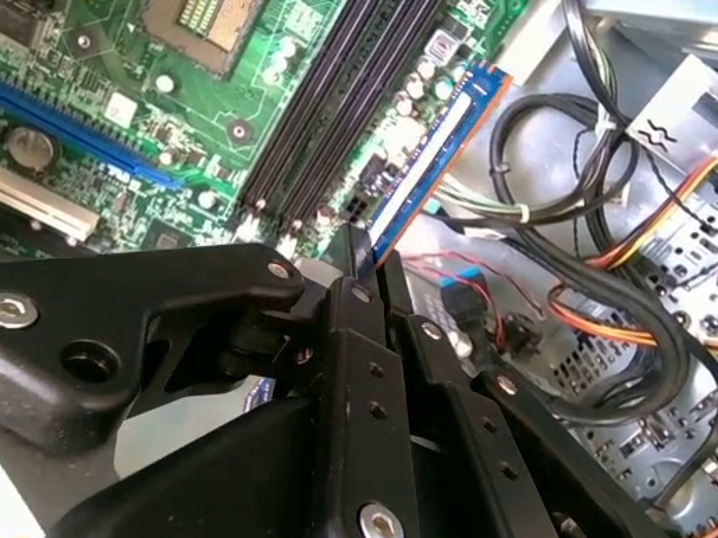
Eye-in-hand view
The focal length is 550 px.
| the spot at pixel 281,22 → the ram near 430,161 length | 4.9 inches |
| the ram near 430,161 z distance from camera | 6.1 inches |
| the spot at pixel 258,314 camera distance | 4.2 inches |
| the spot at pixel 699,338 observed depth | 10.5 inches |
